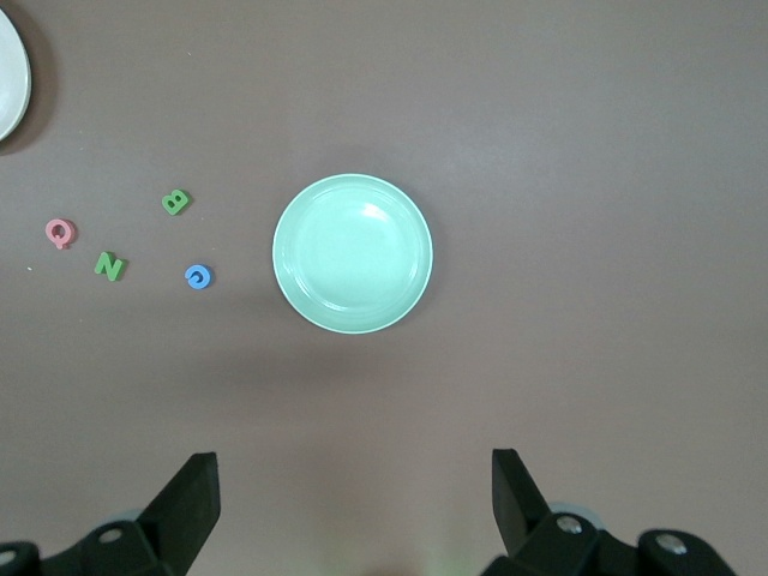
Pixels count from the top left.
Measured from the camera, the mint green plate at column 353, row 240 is 59 cm away.
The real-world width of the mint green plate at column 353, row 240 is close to 20 cm.
